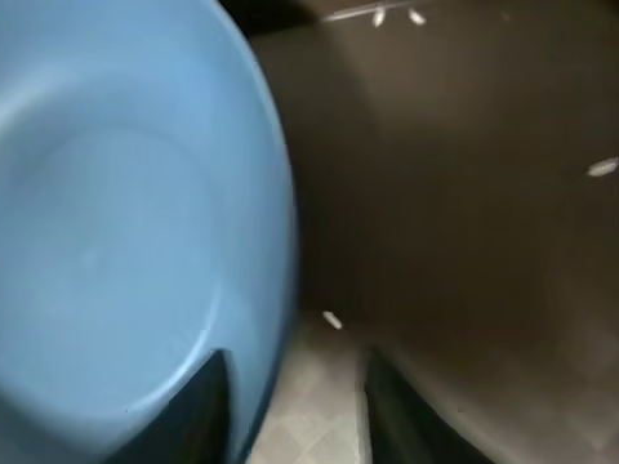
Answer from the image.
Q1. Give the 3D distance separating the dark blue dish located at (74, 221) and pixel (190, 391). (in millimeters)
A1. Best guess: 121 mm.

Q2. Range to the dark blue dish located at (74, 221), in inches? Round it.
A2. Close to 6 in.

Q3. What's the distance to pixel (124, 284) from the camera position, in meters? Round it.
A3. The depth is 0.15 m.

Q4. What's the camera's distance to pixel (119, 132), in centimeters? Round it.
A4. Around 16 cm.

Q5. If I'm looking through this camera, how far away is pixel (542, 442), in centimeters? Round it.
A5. Somewhere near 12 cm.

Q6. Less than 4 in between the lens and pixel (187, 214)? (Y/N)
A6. N.

